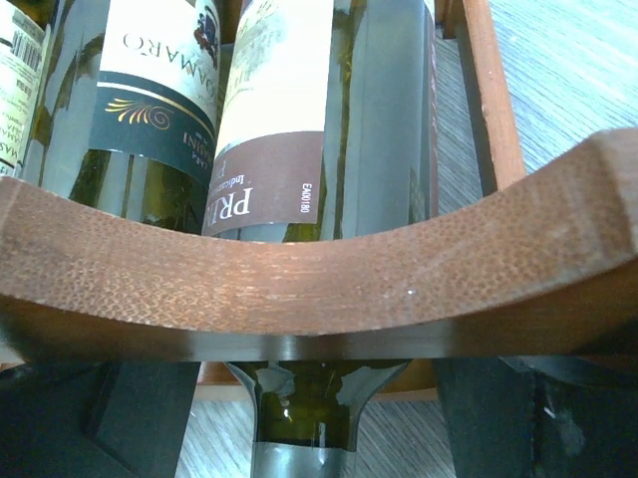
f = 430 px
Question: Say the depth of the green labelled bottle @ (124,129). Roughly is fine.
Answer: 152 mm

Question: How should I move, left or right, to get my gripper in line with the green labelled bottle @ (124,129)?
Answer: left

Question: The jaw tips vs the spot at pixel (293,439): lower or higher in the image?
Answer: higher

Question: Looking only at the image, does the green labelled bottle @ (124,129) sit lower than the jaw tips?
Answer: no

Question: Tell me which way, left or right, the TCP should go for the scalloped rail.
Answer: right

